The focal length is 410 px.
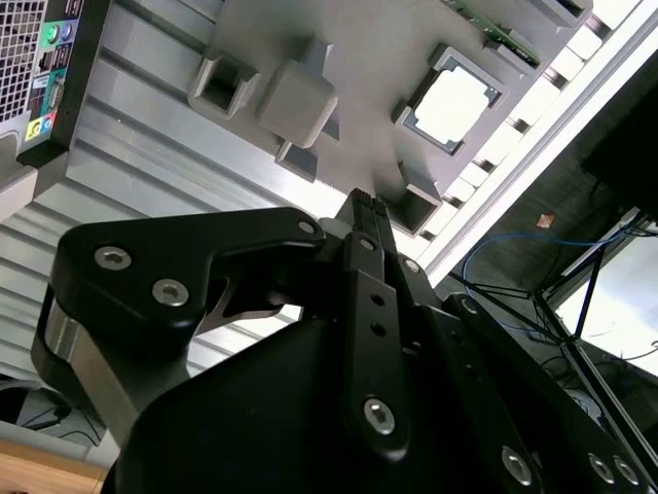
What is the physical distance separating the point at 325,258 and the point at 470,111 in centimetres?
23.1

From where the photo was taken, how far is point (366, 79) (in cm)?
29.9

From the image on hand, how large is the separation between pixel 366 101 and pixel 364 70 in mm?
22

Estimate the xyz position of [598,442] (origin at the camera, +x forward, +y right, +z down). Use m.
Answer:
(0.086, 0.058, 0.042)

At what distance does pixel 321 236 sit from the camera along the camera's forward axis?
0.115 meters

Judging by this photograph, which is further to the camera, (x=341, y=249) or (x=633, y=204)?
(x=633, y=204)

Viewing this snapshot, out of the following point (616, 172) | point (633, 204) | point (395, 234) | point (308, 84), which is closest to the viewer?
point (308, 84)

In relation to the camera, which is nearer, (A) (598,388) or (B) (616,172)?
(A) (598,388)

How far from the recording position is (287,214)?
11.6cm

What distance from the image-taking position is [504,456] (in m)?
0.067

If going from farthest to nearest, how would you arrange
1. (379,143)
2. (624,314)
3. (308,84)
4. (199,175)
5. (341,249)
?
(624,314) > (199,175) > (379,143) > (308,84) > (341,249)

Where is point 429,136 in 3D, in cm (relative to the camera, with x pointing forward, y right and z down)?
(31.0, 7.7, -8.3)

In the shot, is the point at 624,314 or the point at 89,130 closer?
the point at 89,130

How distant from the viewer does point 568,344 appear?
3.712 ft

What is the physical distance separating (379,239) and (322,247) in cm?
2.9

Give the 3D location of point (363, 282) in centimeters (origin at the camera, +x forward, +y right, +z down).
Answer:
(9.9, 0.9, 0.9)

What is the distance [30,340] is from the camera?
17.69 inches

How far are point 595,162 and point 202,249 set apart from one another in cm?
136.8

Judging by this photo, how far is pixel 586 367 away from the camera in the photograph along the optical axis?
42.59 inches

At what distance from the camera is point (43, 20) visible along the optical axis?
0.235 metres

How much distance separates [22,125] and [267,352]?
0.290 m

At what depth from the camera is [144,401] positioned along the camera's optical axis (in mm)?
66

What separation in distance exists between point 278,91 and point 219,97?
0.424ft
